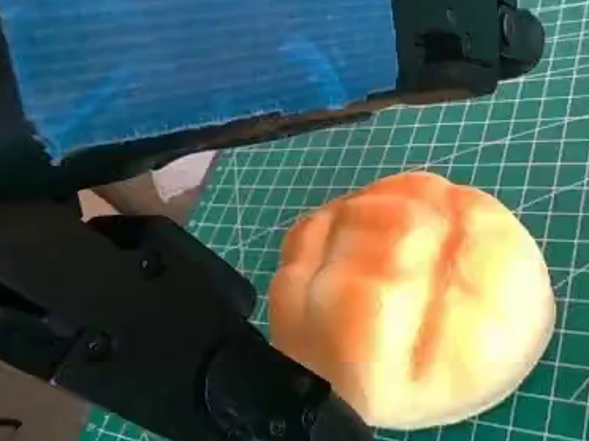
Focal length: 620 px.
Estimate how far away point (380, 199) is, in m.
0.17
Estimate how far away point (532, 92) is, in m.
0.23
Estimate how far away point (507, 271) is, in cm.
15.3
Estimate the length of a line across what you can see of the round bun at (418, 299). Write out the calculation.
Physical size ≈ 7.2 cm
Endpoints: (312, 210), (519, 384)
Apparent size = √((519 − 312)² + (384 − 210)²) = 270 px
